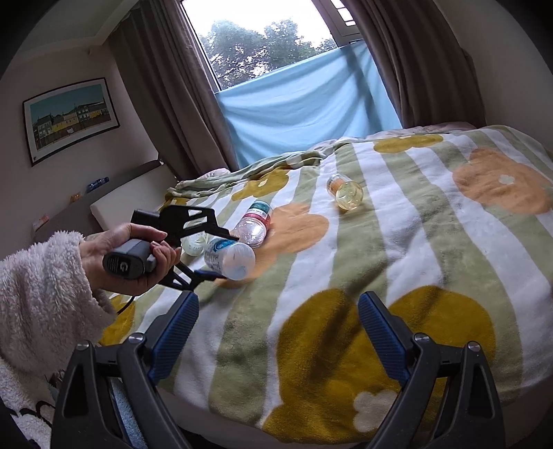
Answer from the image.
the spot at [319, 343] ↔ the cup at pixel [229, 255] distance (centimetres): 17.0
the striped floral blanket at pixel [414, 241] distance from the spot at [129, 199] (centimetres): 134.4
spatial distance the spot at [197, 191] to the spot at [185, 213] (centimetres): 81.4
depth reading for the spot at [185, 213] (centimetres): 28.2
